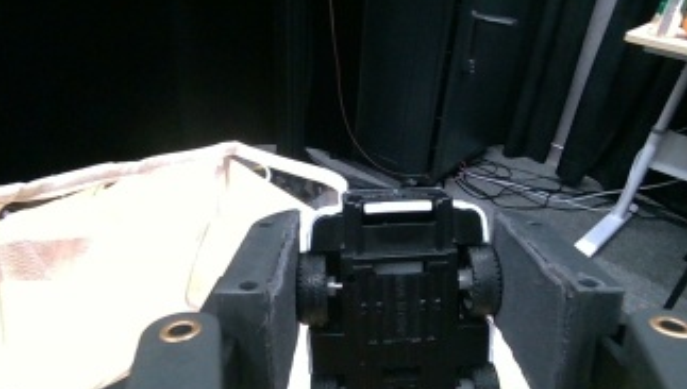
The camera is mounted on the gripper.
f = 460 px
**Which of the point at (366, 28) and the toy car at (396, 326) is at the front, depth-wise?**
the toy car at (396, 326)

**checking depth order, the point at (28, 262) or the point at (305, 45) nearer the camera?**
the point at (28, 262)

**For this image, determine the depth of the point at (637, 283).**
1.42 metres

**the point at (326, 58) further than 3 metres from cam**
no

**Is the point at (562, 100) farther from the camera than the point at (449, 241), or is it the other way around?**
the point at (562, 100)

**how far the toy car at (396, 326) from the point at (305, 45)**
1.54 metres

**I need the actual distance from the point at (562, 100) to the point at (28, 262), not the on-screen one.**
2.02 metres

